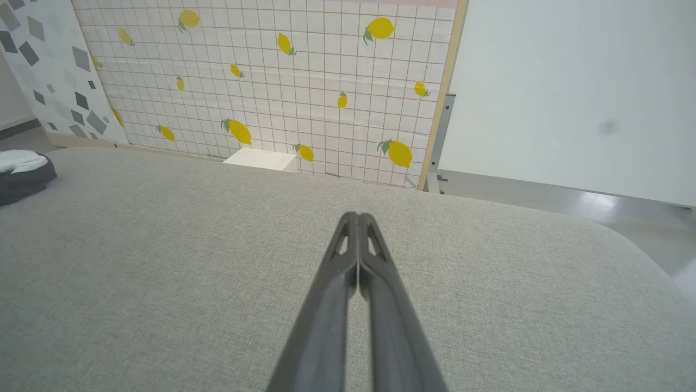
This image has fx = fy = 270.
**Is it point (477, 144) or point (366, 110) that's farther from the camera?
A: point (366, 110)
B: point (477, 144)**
B

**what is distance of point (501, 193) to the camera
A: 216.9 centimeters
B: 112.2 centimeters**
B

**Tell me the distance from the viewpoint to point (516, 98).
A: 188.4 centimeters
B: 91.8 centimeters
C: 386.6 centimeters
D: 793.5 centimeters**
B

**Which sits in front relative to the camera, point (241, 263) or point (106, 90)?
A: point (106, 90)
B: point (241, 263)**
B

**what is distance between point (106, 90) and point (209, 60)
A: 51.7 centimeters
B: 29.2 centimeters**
A

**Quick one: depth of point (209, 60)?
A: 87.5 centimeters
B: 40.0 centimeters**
A

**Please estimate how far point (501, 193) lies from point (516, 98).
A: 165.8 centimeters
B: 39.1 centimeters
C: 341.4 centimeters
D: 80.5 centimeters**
B

